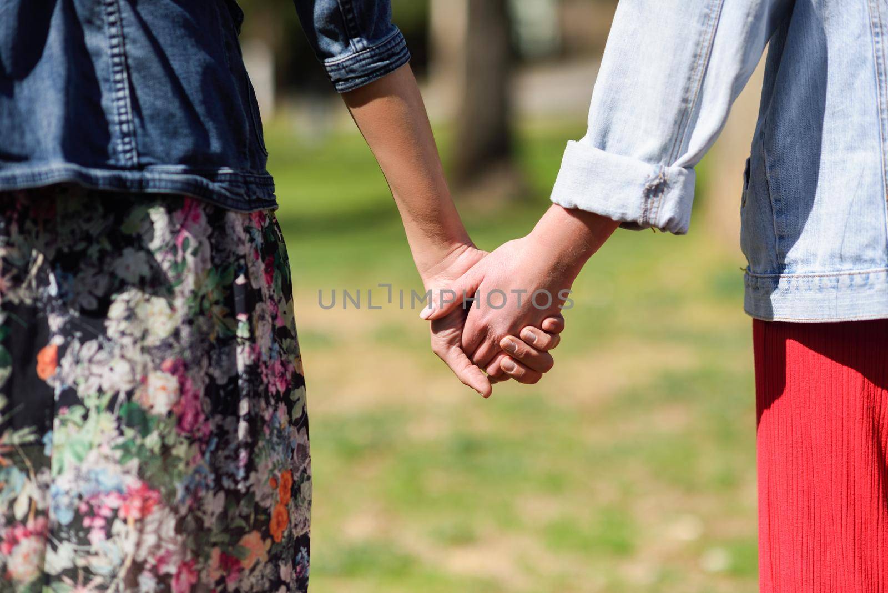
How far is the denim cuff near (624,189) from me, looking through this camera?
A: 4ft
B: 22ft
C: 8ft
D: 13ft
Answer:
A
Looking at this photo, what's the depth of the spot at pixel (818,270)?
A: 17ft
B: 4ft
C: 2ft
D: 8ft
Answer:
B
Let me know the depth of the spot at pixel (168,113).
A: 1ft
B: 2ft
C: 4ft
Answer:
C
